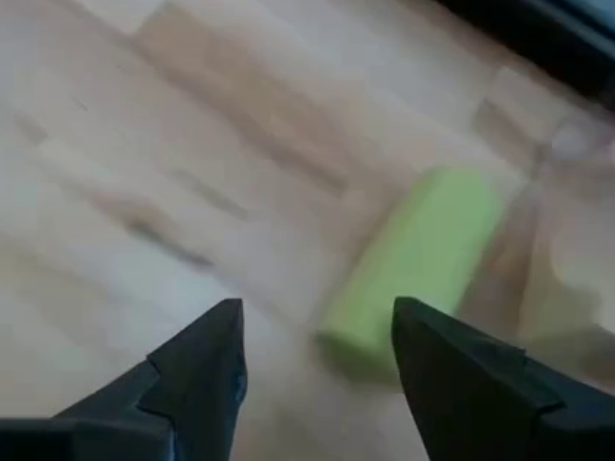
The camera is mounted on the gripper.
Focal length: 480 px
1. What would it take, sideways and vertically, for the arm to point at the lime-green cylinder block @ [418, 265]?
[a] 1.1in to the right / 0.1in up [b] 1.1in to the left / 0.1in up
[a] 1.1in to the right / 0.1in up
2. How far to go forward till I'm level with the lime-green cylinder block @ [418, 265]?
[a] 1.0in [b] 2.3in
[a] 1.0in
